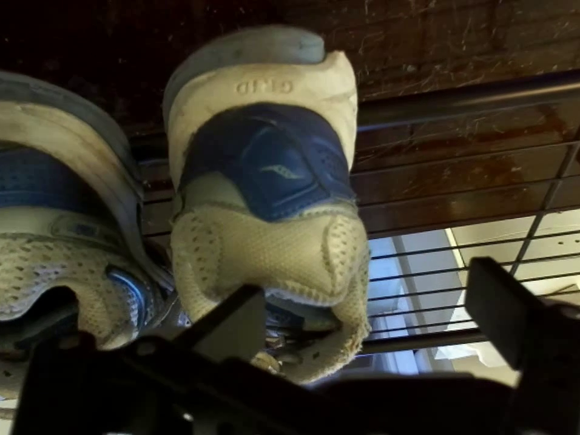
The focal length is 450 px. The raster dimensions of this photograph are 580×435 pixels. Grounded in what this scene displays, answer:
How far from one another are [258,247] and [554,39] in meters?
0.34

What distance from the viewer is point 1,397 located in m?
0.21

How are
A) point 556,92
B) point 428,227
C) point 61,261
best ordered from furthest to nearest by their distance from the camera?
point 428,227, point 556,92, point 61,261

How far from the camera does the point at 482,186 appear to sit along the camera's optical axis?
50.1cm

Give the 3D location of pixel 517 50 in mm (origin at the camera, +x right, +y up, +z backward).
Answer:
(185, 137, -371)

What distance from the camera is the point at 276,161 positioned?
0.16 meters

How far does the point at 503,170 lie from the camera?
48.3 cm

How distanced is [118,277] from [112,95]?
0.763 ft

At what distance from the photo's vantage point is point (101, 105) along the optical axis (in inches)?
14.91

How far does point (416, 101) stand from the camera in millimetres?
233

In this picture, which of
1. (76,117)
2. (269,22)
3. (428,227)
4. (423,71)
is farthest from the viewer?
(428,227)

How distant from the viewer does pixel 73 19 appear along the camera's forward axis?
1.053 ft

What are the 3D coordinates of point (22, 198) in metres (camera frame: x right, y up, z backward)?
(-0.099, 0.007, -0.161)

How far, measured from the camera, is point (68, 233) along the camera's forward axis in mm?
171

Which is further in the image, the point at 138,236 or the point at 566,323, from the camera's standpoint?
the point at 138,236

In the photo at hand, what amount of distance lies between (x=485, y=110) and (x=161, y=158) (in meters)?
0.17

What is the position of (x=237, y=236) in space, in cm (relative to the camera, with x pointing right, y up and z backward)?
(-1.8, -0.7, -15.5)

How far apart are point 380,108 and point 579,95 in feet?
0.33

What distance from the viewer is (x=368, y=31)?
13.66 inches

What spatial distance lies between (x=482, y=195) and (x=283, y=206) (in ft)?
1.37

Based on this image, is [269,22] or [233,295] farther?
[269,22]

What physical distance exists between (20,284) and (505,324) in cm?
16.0

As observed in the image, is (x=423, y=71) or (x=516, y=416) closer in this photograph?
(x=516, y=416)
